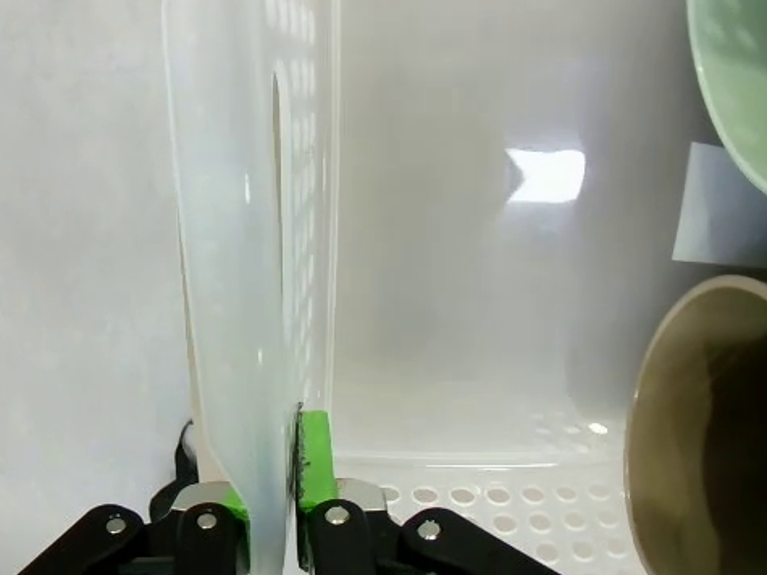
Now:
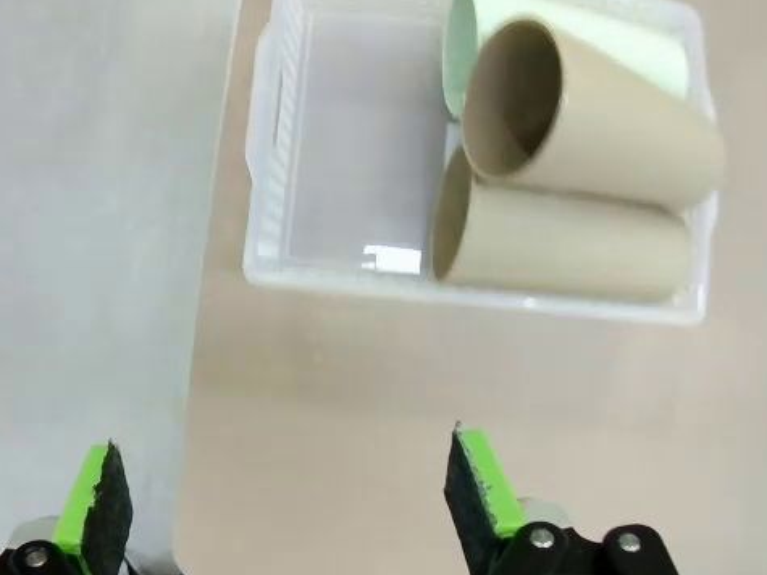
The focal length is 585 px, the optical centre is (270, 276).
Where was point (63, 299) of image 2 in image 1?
[94, 172]
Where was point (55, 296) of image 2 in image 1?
[84, 170]
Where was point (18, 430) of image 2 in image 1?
[73, 317]
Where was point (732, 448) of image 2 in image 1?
out of view
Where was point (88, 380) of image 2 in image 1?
[136, 257]
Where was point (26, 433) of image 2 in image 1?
[82, 320]
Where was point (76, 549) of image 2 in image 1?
on the gripper
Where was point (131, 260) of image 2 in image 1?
[163, 118]
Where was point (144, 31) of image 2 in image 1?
out of view
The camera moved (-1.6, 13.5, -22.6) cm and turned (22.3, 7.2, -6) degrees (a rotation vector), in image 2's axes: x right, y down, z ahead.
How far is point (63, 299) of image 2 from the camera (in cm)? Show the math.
In image 1: (94, 172)
Lens distortion: too large to triangulate
Estimated depth ~ 135.7 cm
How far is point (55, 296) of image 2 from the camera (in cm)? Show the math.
In image 1: (84, 170)
Lens distortion: too large to triangulate
Estimated depth ~ 136.0 cm
